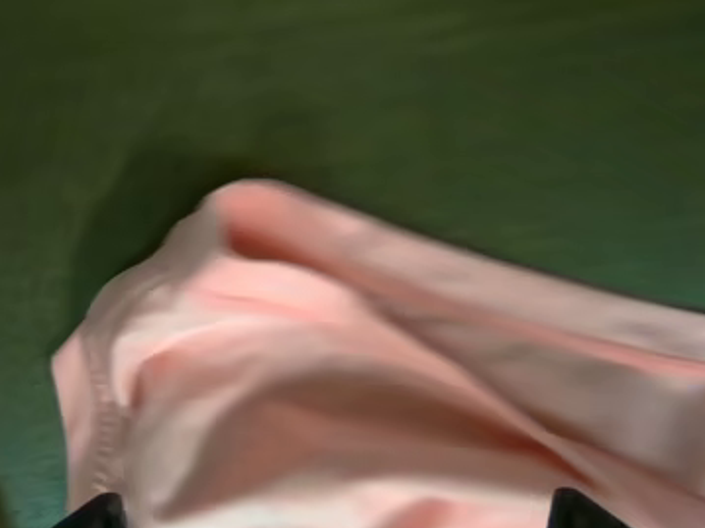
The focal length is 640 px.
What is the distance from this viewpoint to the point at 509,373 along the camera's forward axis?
0.208 metres

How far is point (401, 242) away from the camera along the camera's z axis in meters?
0.201

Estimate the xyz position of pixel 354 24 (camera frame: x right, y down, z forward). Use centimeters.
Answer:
(0.1, -7.1, 19.3)

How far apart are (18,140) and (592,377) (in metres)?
0.195

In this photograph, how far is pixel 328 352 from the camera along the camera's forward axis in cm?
20.1

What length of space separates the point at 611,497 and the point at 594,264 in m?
0.076

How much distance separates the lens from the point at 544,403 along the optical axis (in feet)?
0.687

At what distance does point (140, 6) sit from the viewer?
19.0 cm

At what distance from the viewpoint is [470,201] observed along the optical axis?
201 millimetres

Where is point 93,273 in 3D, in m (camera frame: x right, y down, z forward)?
(-0.081, 0.003, 0.198)

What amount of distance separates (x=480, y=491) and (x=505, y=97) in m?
0.123

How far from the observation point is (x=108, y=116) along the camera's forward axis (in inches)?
7.59

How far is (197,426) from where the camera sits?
0.195 metres

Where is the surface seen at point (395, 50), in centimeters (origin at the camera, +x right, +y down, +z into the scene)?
(1.3, -6.4, 19.4)

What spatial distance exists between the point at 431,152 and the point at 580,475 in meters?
0.115

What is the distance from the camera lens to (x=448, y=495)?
7.82 inches

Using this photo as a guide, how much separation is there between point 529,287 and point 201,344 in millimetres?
105
